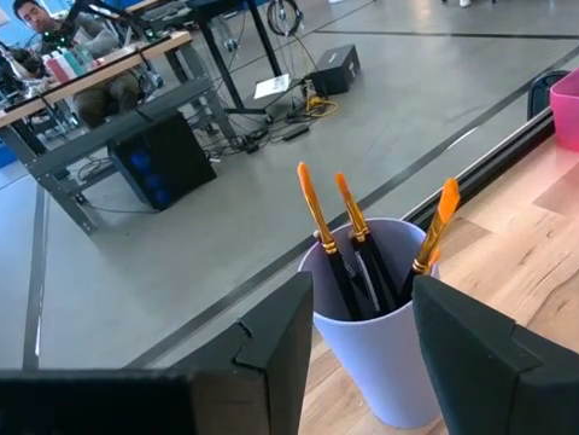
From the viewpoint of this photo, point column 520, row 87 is 2.18 m away.
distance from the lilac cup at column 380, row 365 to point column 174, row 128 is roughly 2.41 m
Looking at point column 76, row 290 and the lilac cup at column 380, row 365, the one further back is point column 76, row 290.
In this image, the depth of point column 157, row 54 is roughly 2.44 m.
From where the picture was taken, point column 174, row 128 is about 2.42 m away.
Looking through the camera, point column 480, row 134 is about 1.96 m away.
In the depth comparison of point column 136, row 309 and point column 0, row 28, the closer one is point column 136, row 309.
